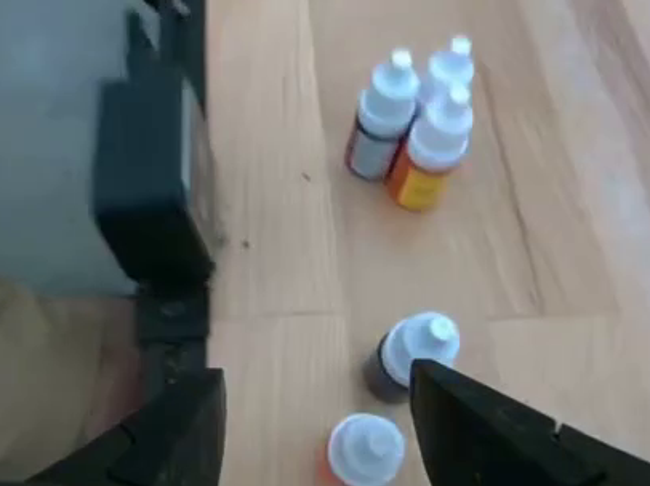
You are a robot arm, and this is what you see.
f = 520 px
> How far to go forward till I'm level with the small orange bottle seen at 433,152 (m)? Answer in a sentence.
The fingertips would draw even with the small orange bottle seen at 433,152 after a forward move of 0.071 m.
> Would lining up on the small orange bottle seen at 433,152 mean heading right? Answer yes or no.
Yes.
> alignment move for the white cap seen at 369,442 (m)? Answer in a sentence.
Aligning the claw with the white cap seen at 369,442 in the tool frame takes 0.011 m to the right and 0.015 m down.
> In the image, to point at the small orange bottle seen at 433,152, up or down for the end effector? Answer in a sentence.
In this camera frame, the fingers aim at the small orange bottle seen at 433,152 once they move up.
